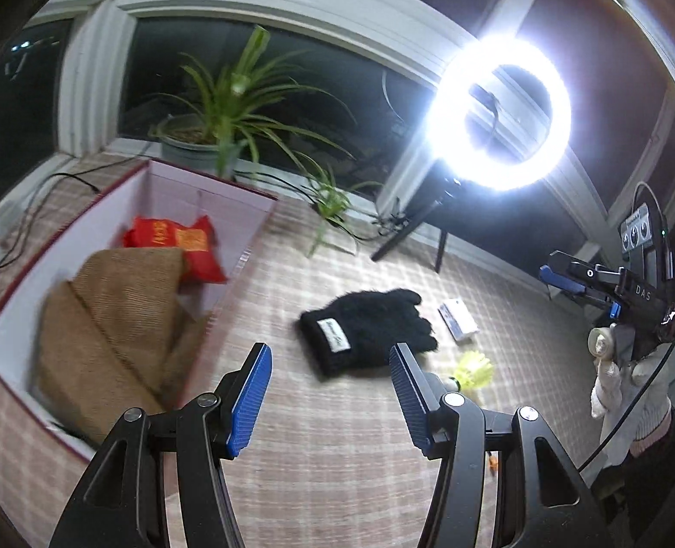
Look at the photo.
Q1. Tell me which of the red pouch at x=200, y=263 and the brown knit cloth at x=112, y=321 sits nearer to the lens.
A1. The brown knit cloth

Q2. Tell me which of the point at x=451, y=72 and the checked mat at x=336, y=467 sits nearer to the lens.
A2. The checked mat at x=336, y=467

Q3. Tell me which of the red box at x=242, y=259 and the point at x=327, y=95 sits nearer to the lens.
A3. The red box at x=242, y=259

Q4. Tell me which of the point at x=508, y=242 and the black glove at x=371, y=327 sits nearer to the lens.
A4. The black glove at x=371, y=327

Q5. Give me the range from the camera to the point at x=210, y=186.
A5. About 27.8 cm

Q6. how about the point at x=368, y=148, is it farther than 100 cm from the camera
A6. No

